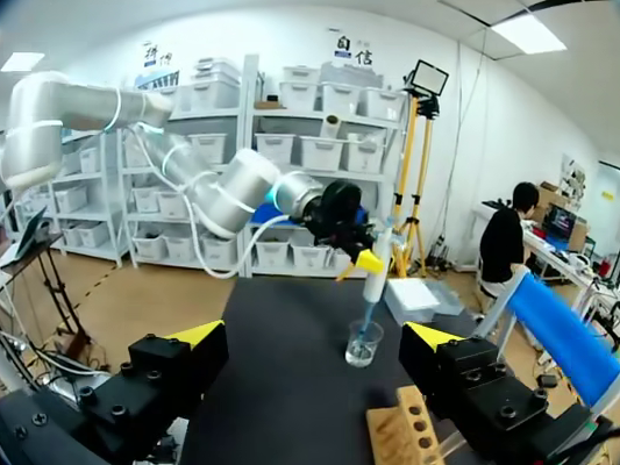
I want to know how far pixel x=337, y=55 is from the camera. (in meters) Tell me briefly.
Estimated at 1.84 meters.
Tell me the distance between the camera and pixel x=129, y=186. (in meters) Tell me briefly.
About 2.00 meters from the camera.
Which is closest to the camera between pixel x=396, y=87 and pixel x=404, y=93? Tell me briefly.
Pixel x=404, y=93, by the look of it.
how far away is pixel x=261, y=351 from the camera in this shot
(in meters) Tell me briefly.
Depth: 0.46 meters.
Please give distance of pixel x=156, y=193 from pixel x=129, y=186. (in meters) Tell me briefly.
0.71 meters
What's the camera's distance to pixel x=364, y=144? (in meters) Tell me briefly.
1.62 meters or so.
